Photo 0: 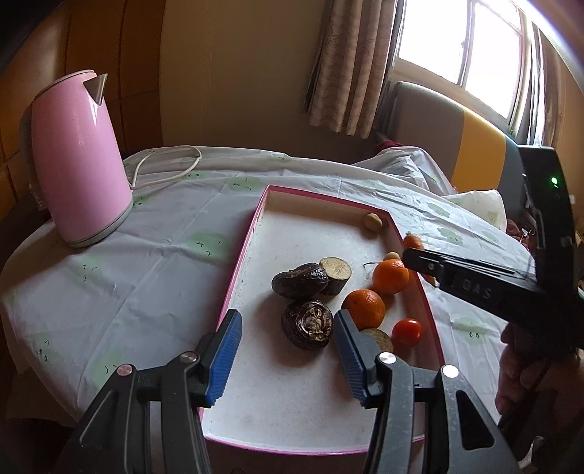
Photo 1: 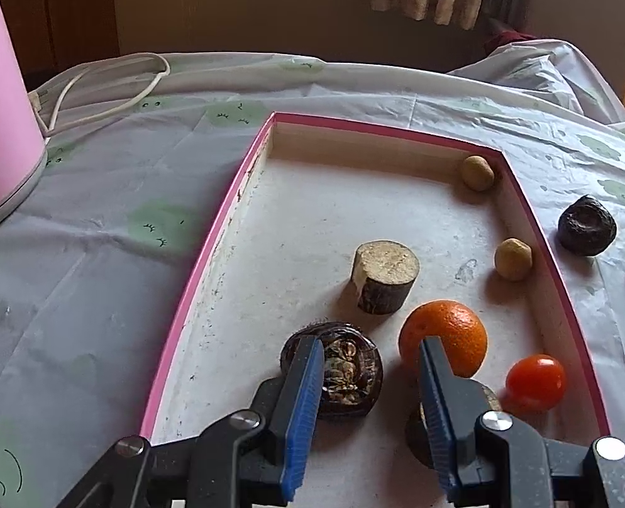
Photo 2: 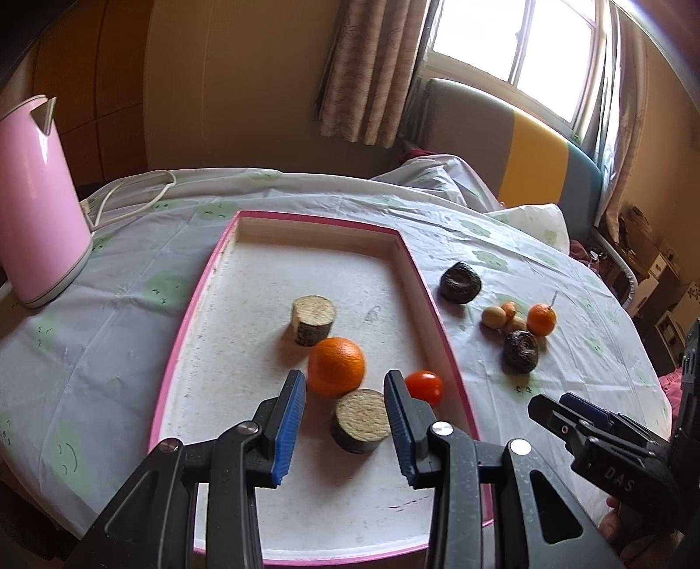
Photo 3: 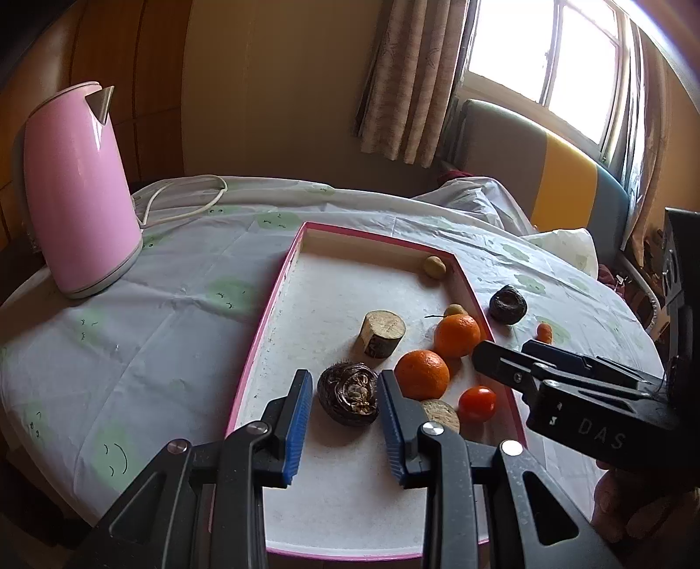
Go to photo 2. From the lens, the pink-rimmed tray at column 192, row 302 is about 17.1 cm away.
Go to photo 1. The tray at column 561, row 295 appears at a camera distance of 17.8 cm.
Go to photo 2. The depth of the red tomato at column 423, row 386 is 16.7 cm.
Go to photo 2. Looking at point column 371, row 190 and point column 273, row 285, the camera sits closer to point column 273, row 285.
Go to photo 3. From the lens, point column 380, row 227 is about 37.4 cm away.
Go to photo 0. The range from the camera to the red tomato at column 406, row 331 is 17.3 cm.
